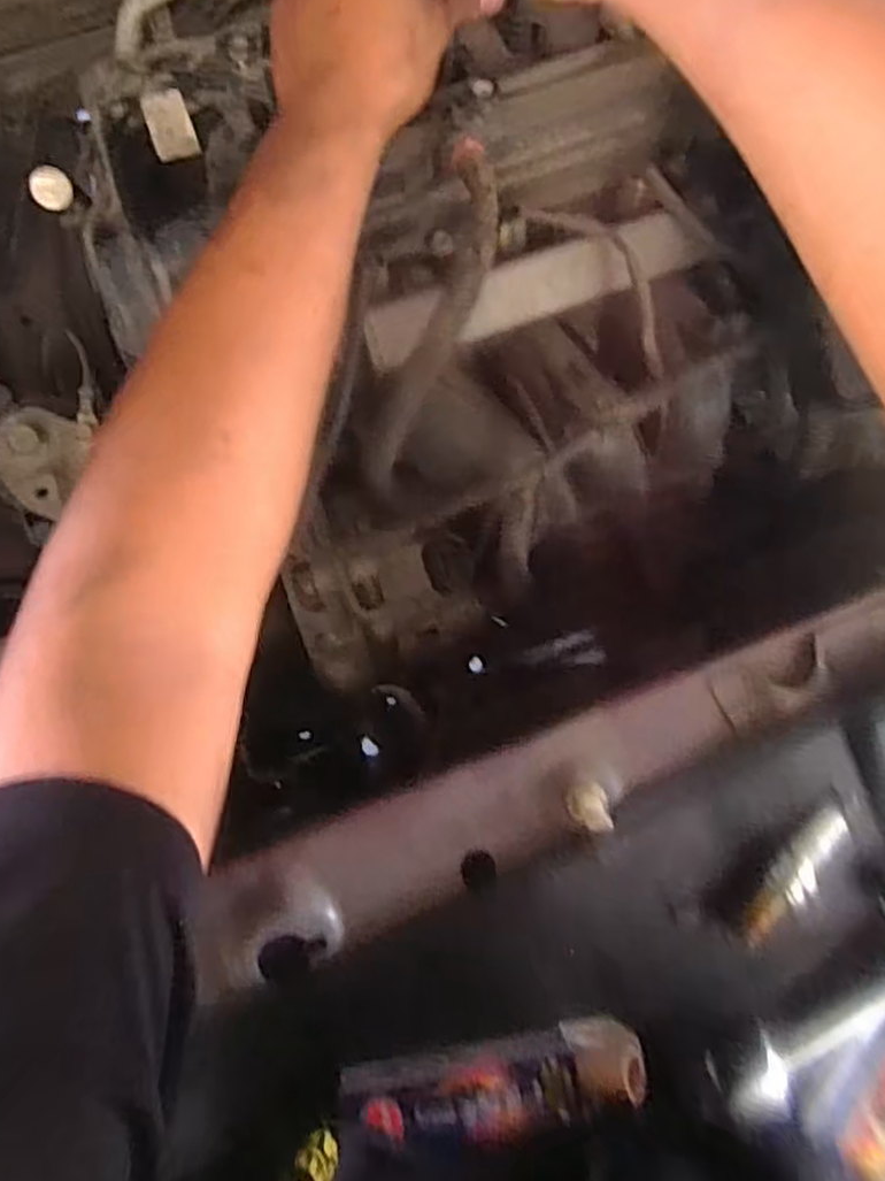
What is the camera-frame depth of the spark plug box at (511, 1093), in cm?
31.2
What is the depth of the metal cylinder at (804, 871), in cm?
34.0
